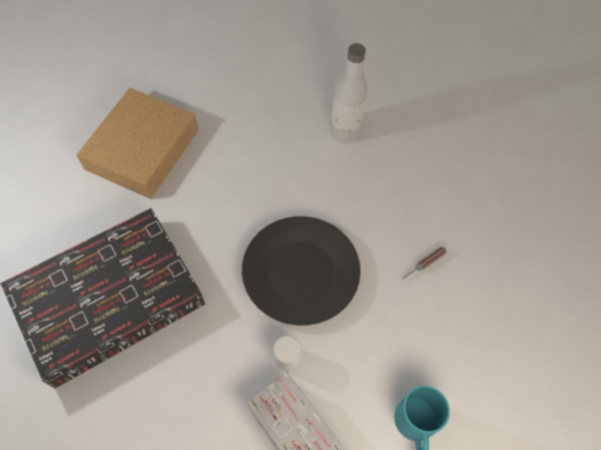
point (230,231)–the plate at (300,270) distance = 15.3 cm
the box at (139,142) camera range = 111.6 cm
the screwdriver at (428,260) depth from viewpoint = 106.0 cm
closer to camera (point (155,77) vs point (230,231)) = point (230,231)
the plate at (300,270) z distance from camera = 105.6 cm
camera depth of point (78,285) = 97.7 cm
